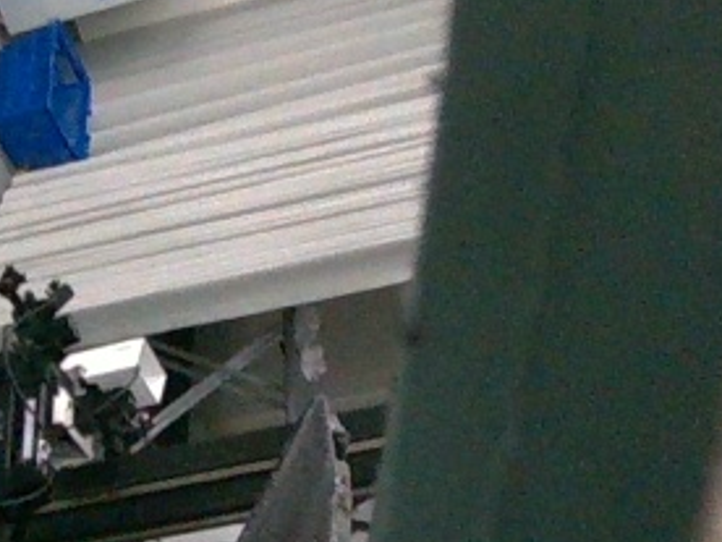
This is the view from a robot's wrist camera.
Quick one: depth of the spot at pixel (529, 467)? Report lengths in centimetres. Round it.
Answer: 7
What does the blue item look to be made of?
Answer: Plastic
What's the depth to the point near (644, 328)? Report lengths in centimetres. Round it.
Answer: 6
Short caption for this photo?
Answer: Blurry, tilted view of a cluttered workspace
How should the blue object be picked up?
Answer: Grip it gently by its rim
